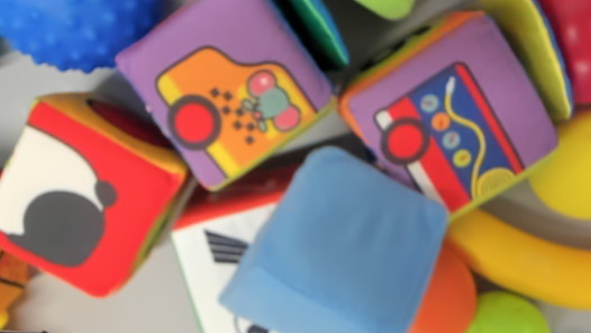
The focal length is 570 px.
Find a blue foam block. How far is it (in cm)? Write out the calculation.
Location: (335, 273)
Endpoints: (269, 221), (418, 304)
Size in the image = √((418 − 269)² + (304 − 221)²) = 171 px
Physical size ≈ 7.5 cm
Distance from the camera = focal length × physical size / size in the image = 570 × 7.5 / 171 = 25.0 cm
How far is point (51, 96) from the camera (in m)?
0.280
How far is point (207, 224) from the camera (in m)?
0.285
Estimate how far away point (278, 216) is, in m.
0.249
